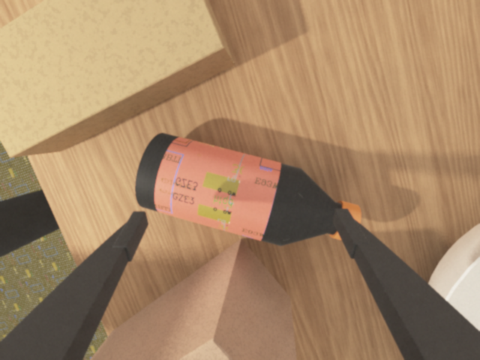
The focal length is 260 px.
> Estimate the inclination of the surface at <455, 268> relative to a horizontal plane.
75 deg
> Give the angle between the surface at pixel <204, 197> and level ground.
1 deg
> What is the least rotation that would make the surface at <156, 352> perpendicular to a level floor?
0 deg
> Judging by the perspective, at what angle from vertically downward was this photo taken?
14 deg
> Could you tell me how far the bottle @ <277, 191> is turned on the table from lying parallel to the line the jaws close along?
14 deg
